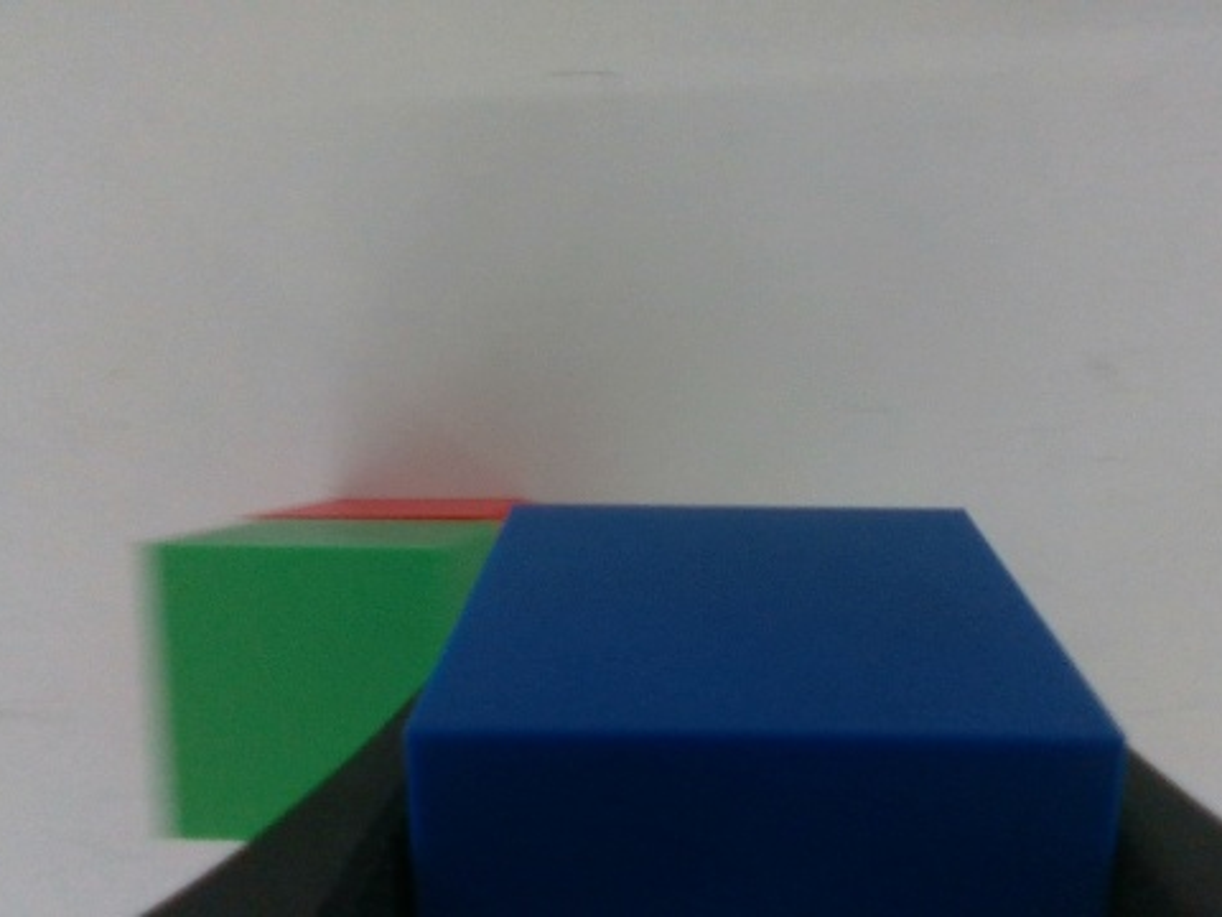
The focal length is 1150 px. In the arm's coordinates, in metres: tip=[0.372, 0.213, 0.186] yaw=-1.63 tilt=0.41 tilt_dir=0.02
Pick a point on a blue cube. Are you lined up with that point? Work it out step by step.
Blue cube: at (762, 717)
Going straight down, the gripper lands at: (728, 775)
Gap right in the picture: about 0.003 m
Gap up in the picture: about 0.010 m
Picture right, in the arm's axes = (cos(yaw), sin(yaw)) = (cos(-1.63), sin(-1.63)) = (-0.059, -0.998)
Picture up, in the arm's axes = (-sin(yaw), cos(yaw)) = (0.998, -0.059)
Move = gap right * picture right + gap up * picture up = 0.003 * (-0.059, -0.998) + 0.010 * (0.998, -0.059) = (0.010, -0.004) m
Goal = tip + move = (0.372, 0.213) + (0.010, -0.004) = (0.382, 0.209) m
Length of the move = sqrt(0.010^2 + (-0.004)^2) = 0.011 m
Lined up (within 0.02 m)? 0.011 < 0.02, so yes
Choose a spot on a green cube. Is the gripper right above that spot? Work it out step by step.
Green cube: at (304, 610)
Going straight down, the gripper lands at: (728, 775)
Gap right in the picture: about -0.066 m
Gap up in the picture: about 0.013 m
Picture right, in the arm's axes = (cos(yaw), sin(yaw)) = (cos(-1.63), sin(-1.63)) = (-0.059, -0.998)
Picture up, in the arm's axes = (-sin(yaw), cos(yaw)) = (0.998, -0.059)
Move = gap right * picture right + gap up * picture up = -0.066 * (-0.059, -0.998) + 0.013 * (0.998, -0.059) = (0.017, 0.065) m
Goal = tip + move = (0.372, 0.213) + (0.017, 0.065) = (0.389, 0.278) m
Length of the move = sqrt(0.017^2 + 0.065^2) = 0.067 m
Lined up (within 0.02 m)? 0.067 >= 0.02, so no
